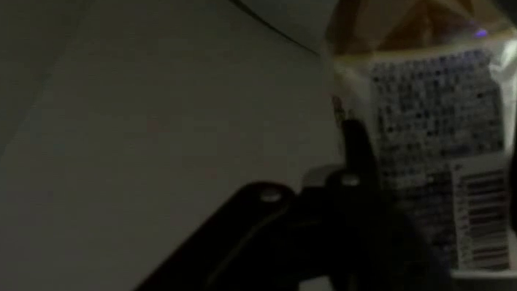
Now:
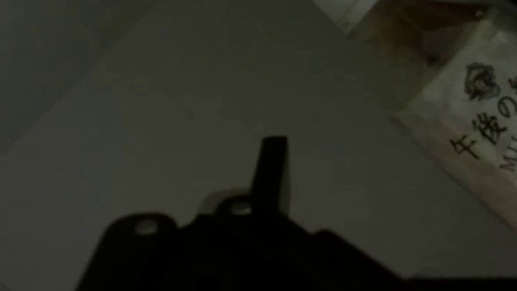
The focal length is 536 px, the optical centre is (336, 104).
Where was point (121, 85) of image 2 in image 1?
[38, 157]
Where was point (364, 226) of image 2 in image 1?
hidden
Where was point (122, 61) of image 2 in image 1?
[32, 134]
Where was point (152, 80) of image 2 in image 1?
[68, 144]
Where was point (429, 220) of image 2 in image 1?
hidden
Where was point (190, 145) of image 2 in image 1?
[124, 196]
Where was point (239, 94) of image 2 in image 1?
[158, 133]
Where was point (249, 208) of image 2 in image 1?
on the gripper
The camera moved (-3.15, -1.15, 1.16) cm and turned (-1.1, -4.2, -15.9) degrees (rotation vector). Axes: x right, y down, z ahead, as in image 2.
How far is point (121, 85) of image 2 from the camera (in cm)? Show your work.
Match in image 1: (38, 157)
Lens distortion: small
With the camera's turn undone = (38, 157) rotated by (1.1, 4.2, 15.9) degrees = (86, 70)
Parallax in x = 86 - 121 = -35 px
Pixels from centre = 86 - 336 = -250 px
Depth = (focal length * move right - pixels from centre * move ahead) / parallax = (536 * (-3.15) - (-250) * 1.16) / (-35) = (-1688.4 - (-290)) / (-35) = -1398.4 / (-35) = 40.0 cm
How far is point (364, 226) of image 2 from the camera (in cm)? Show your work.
Match in image 1: hidden, so can't triangulate
Depth by eye ≈ 40.6 cm
